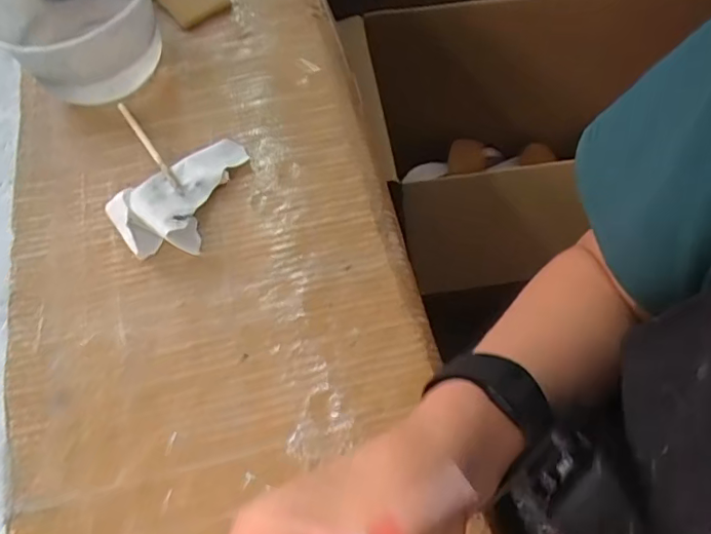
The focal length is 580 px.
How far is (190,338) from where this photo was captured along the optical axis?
1.238 ft

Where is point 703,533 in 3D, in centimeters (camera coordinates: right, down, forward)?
(11.7, 9.0, 19.7)

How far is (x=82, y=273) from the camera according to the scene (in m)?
0.399

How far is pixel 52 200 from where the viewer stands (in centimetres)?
42.8

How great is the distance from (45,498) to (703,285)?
0.351m

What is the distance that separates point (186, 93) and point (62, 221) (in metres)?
0.142

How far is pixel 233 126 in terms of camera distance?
0.465 metres

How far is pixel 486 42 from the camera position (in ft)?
3.255

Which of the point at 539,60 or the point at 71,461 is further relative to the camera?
the point at 539,60

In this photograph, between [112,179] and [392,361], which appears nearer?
[392,361]

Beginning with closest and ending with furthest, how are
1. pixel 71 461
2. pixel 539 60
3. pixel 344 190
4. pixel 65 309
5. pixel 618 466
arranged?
pixel 618 466 → pixel 71 461 → pixel 65 309 → pixel 344 190 → pixel 539 60

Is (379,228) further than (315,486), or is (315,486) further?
(379,228)

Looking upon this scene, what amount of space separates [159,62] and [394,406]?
344 millimetres

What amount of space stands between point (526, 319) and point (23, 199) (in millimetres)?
364

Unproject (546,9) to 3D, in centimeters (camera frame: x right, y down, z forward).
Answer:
(31.4, -42.3, 96.1)

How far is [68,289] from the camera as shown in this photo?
1.291 feet

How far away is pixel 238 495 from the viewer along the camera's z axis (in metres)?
0.325

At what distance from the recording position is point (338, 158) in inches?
17.49

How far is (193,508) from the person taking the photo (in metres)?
0.327

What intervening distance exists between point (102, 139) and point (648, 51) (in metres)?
0.968

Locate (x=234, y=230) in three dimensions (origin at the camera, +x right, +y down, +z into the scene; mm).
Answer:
(-85, -26, 412)

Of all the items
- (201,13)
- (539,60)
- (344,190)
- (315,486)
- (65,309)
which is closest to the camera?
(315,486)
